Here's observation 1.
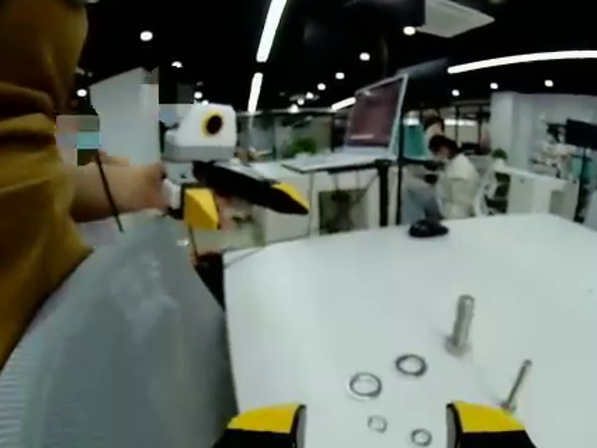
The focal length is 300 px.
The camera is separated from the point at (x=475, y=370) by 23.8 centimetres.
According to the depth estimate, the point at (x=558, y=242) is 55.4 centimetres from the camera.
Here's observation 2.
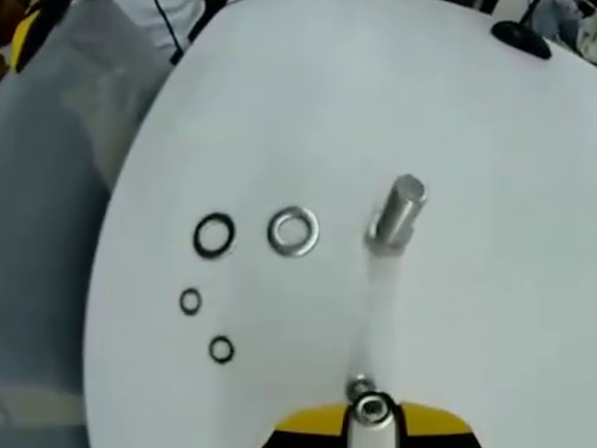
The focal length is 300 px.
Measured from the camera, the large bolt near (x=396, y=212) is 15.1 centimetres away.
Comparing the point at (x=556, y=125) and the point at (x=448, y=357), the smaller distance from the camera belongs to the point at (x=448, y=357).
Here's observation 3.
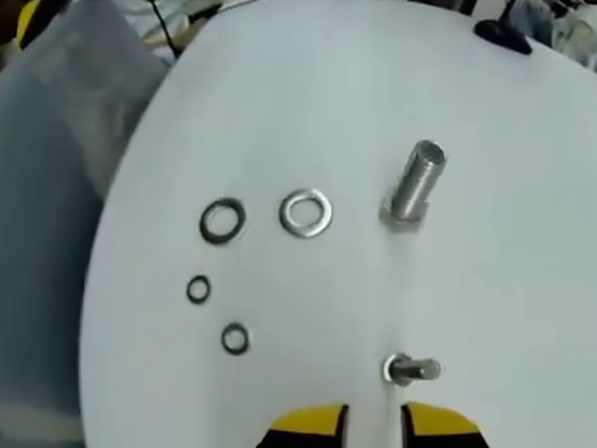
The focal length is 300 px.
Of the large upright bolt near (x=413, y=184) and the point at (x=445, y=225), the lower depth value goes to the large upright bolt near (x=413, y=184).
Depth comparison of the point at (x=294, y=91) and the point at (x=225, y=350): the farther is the point at (x=294, y=91).
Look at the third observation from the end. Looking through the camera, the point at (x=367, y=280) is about 45.3 centimetres away.
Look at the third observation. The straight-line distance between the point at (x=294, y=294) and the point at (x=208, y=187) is 10.5 centimetres.
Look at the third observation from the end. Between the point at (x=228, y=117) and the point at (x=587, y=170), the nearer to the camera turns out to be the point at (x=228, y=117).
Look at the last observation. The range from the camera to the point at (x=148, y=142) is 25.2 centimetres.
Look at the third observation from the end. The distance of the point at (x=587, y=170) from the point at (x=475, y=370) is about 301.2 centimetres.
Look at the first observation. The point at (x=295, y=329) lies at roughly 34.9 centimetres from the camera.
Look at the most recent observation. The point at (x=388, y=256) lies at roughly 18.3 centimetres from the camera.
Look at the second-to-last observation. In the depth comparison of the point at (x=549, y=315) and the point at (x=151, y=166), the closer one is the point at (x=549, y=315).
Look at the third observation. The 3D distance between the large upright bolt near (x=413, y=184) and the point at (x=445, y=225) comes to 5.8 centimetres.
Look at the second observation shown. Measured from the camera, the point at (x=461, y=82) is 26.4 centimetres away.
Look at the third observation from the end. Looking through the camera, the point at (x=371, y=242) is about 61.1 centimetres away.
